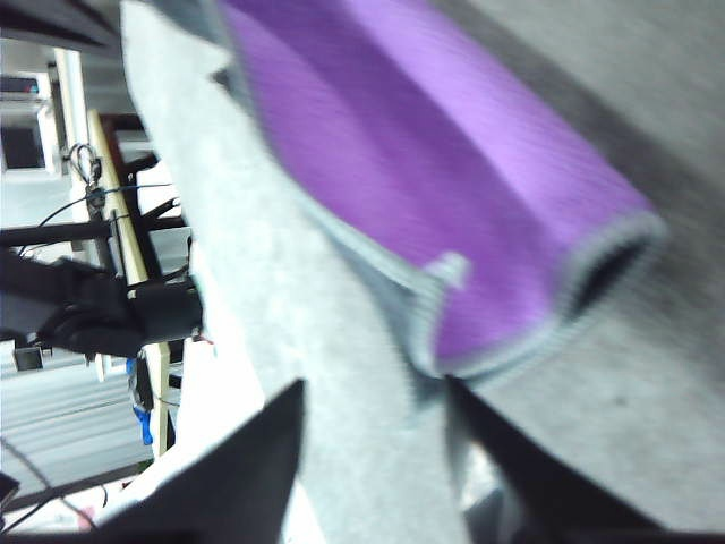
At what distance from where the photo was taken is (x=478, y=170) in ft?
0.484

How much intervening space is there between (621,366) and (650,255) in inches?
1.21

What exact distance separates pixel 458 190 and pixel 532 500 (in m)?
0.103

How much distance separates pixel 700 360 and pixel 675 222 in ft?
0.104

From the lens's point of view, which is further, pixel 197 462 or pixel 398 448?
pixel 398 448

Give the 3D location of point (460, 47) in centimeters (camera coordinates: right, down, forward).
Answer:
(2.6, -6.6, 15.1)

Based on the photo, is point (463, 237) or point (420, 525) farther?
point (420, 525)

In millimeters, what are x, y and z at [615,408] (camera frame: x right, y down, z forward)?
(65, 37, 137)

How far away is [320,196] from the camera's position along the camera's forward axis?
0.199m

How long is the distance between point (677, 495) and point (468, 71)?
12.3cm

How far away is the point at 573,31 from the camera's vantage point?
0.130 m

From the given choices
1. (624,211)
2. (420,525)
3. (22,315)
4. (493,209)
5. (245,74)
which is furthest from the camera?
(22,315)

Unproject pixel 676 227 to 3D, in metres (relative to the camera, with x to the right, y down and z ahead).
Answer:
(0.069, -0.010, 0.116)

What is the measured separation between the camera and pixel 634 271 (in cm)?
12.6

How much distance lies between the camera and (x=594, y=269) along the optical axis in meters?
0.129

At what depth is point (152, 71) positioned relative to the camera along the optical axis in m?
0.579

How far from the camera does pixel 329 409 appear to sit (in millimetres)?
299

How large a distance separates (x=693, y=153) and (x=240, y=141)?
1.005ft

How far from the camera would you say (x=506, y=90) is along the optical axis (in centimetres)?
13.7

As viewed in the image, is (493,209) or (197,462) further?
(493,209)

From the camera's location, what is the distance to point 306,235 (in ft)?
0.952

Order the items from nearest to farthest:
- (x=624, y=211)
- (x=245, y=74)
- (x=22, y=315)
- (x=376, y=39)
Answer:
(x=624, y=211) < (x=376, y=39) < (x=245, y=74) < (x=22, y=315)

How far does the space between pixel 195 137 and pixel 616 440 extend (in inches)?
16.98
